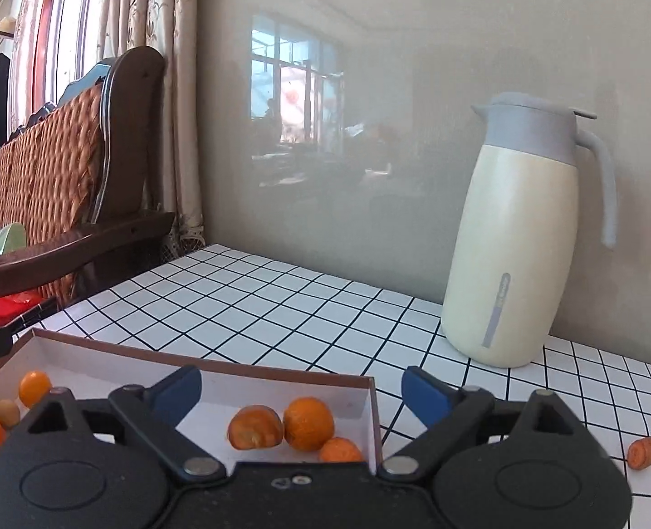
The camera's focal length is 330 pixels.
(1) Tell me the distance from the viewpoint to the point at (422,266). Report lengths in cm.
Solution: That's 47.3 cm.
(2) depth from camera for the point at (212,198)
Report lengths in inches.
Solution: About 25.2 in from the camera.
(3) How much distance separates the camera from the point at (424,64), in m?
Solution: It's roughly 0.385 m from the lens.
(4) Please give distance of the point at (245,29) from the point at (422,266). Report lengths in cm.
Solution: 50.5 cm
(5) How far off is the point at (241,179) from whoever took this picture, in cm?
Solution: It's about 59.2 cm away.
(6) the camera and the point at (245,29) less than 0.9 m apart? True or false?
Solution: true
